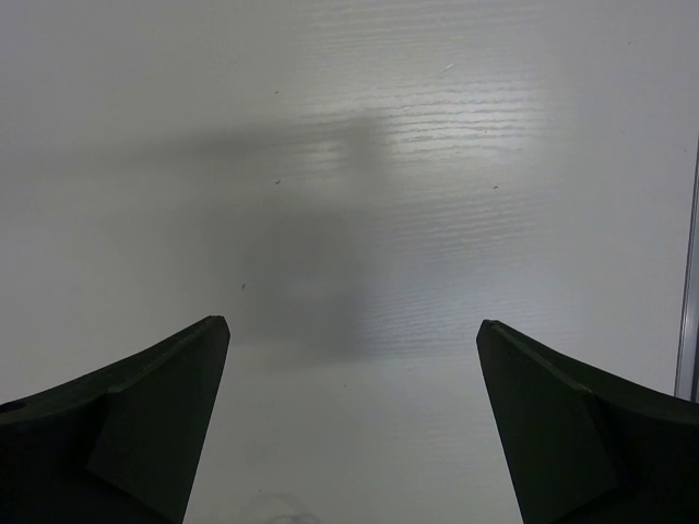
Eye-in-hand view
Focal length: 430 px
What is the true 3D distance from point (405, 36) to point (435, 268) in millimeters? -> 129 mm.
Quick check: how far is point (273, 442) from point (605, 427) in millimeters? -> 261 mm.
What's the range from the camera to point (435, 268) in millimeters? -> 260 mm.
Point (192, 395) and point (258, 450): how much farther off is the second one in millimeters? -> 179 mm.
